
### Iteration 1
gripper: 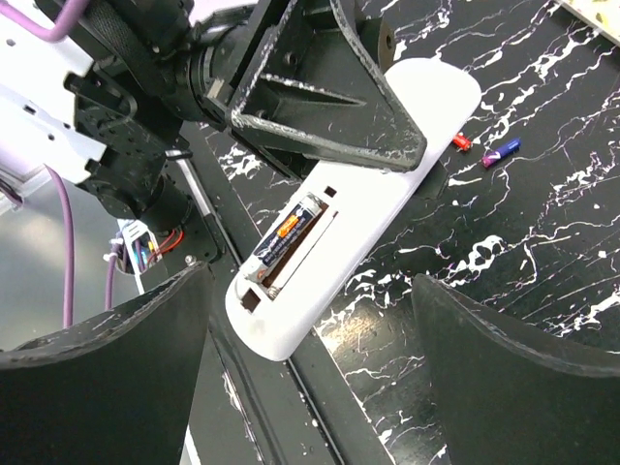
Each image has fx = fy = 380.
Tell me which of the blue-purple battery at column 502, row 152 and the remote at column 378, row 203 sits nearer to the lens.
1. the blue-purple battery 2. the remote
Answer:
2
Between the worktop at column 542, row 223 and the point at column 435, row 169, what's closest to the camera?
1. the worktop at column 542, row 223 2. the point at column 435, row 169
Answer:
2
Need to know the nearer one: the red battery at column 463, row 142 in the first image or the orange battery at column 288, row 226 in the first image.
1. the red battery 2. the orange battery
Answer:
2
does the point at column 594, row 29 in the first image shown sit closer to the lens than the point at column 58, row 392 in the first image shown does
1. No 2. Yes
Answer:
1

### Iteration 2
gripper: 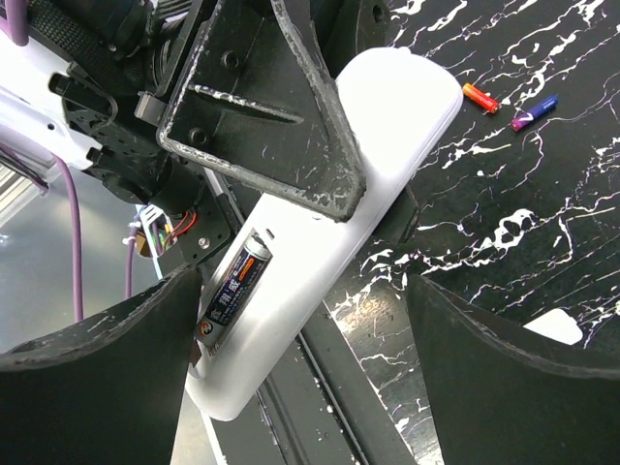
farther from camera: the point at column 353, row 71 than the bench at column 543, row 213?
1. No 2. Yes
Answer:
1
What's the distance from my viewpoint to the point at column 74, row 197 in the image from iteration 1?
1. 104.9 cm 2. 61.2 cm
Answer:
2
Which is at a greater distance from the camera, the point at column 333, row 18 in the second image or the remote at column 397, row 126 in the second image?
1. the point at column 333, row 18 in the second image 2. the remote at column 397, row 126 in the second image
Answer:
1
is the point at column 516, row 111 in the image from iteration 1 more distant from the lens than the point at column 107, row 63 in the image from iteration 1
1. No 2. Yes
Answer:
2
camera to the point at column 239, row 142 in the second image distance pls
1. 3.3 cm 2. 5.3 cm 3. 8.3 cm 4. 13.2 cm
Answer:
4
